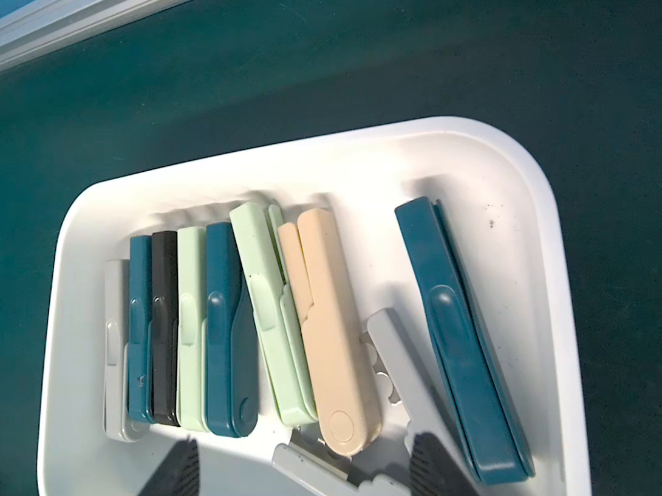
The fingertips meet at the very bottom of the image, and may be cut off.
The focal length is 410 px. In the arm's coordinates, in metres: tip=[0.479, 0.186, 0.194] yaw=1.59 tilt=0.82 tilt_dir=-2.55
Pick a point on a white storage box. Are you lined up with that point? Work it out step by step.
White storage box: at (542, 186)
Spot straight below the gripper: (436, 392)
Offset right in the image ≈ 0.058 m
Offset up in the image ≈ 0.087 m
Image right, in the arm's axes = (cos(yaw), sin(yaw)) = (cos(1.59), sin(1.59)) = (-0.019, 1.000)
Image up, in the arm's axes = (-sin(yaw), cos(yaw)) = (-1.000, -0.019)
Move = offset right * image right + offset up * image up = 0.058 * (-0.019, 1.000) + 0.087 * (-1.000, -0.019) = (-0.088, 0.056) m
Target = tip + move = (0.479, 0.186) + (-0.088, 0.056) = (0.391, 0.242) m
Distance to move = sqrt((-0.088)^2 + 0.056^2) = 0.104 m
Lined up (within 0.02 m)? 0.104 >= 0.02, so no
